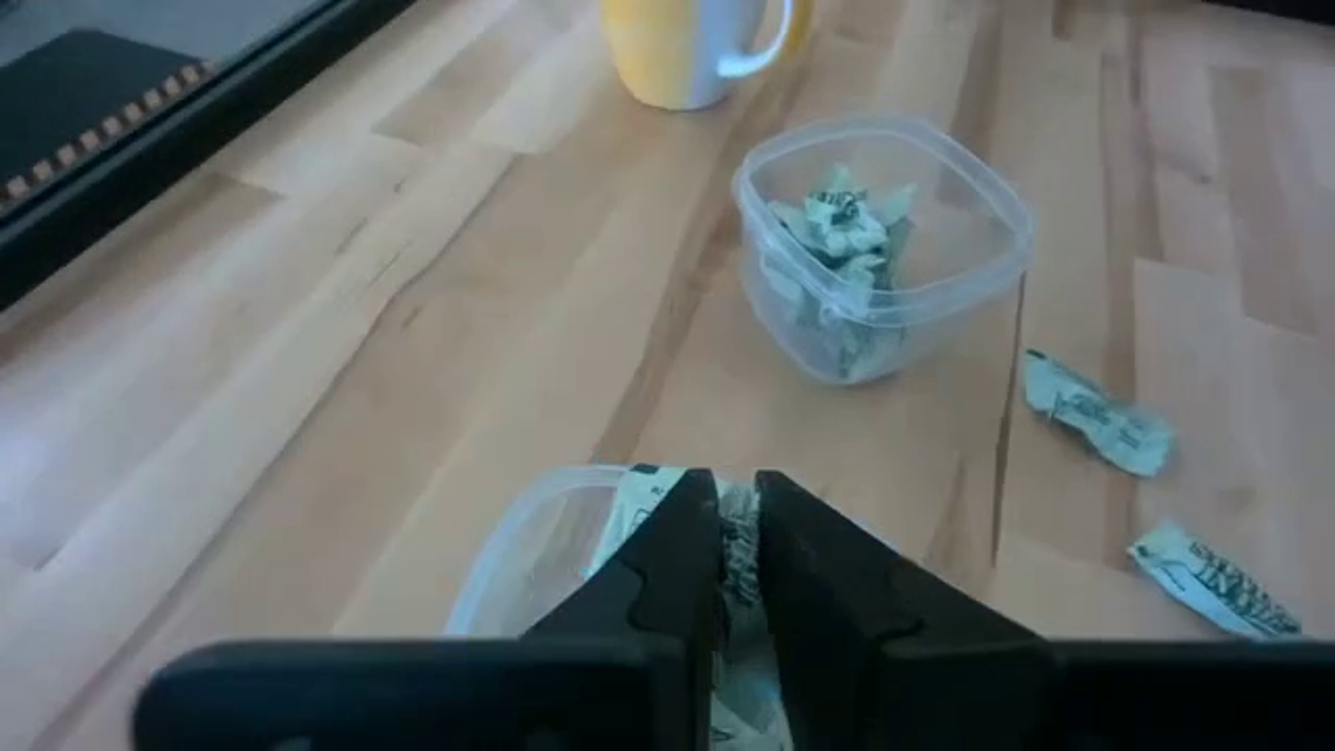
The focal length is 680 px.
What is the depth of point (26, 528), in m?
0.20
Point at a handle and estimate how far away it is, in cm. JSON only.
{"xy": [739, 63], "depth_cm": 30.6}
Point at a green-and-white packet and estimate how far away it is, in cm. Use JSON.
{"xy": [1194, 572], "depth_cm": 19.7}
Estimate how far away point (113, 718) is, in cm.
17.3
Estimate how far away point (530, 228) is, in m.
0.29
